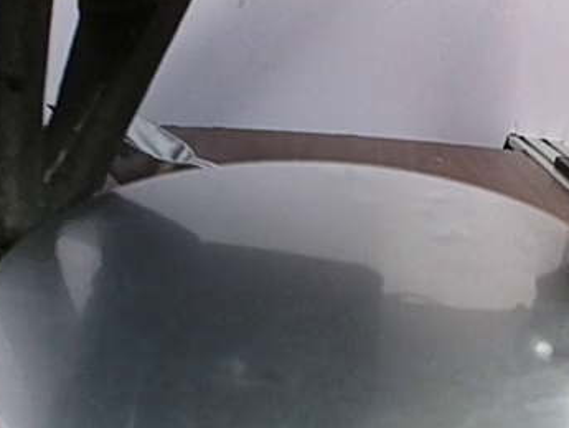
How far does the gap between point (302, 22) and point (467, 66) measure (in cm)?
18.8

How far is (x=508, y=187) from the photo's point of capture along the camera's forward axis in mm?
423

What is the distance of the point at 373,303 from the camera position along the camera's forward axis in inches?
2.19

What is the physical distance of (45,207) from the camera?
2.83 inches

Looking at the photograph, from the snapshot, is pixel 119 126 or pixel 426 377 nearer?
pixel 426 377

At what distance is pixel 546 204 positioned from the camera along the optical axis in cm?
39.1

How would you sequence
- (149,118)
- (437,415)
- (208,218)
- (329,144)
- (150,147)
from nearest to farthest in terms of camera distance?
(437,415), (208,218), (150,147), (329,144), (149,118)

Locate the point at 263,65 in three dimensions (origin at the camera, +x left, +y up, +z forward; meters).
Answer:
(0.024, 0.164, 0.600)

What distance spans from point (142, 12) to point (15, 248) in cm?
5.8

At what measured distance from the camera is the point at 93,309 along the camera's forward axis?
5.4 centimetres

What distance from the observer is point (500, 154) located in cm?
52.7

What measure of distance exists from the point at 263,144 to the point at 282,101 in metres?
0.124

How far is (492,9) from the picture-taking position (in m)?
0.554

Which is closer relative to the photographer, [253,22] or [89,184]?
[89,184]

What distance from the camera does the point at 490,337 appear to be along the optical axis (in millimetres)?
50

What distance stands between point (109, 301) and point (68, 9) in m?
0.646

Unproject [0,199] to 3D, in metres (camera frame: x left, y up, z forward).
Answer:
(0.036, 0.002, 0.064)

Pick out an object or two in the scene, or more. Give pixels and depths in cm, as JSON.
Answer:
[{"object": "round silver lid", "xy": [325, 367], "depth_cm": 4.7}]
